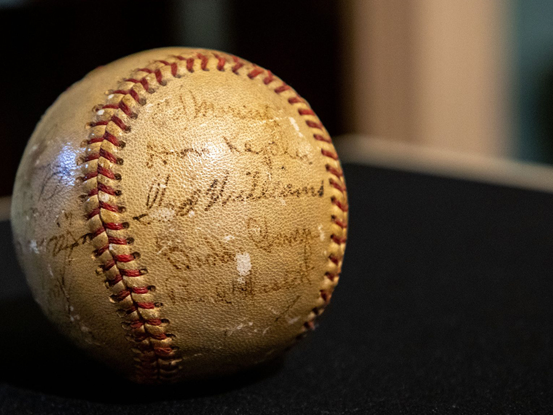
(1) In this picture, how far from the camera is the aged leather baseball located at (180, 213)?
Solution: The distance between the camera and the aged leather baseball located at (180, 213) comes out to 0.250 meters.
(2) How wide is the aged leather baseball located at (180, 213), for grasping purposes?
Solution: To fit around the aged leather baseball located at (180, 213), the fingers should spread 0.074 meters.
